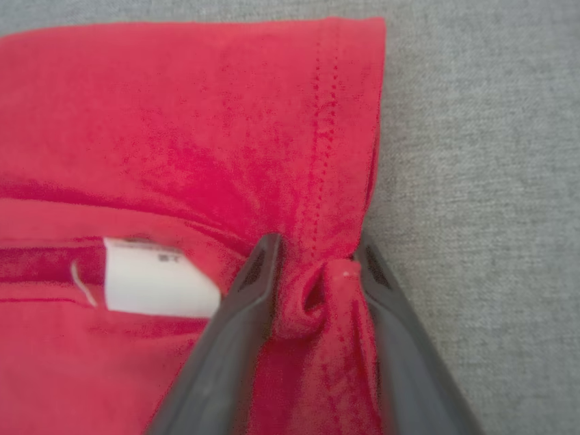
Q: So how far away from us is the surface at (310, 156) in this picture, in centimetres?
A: 10.4 cm
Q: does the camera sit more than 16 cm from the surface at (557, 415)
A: no
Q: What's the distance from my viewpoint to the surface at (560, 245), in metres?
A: 0.083 m
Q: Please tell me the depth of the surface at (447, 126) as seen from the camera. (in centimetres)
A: 9.6 cm
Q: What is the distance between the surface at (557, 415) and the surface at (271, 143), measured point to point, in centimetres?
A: 11.1 cm
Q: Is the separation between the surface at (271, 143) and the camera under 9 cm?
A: no
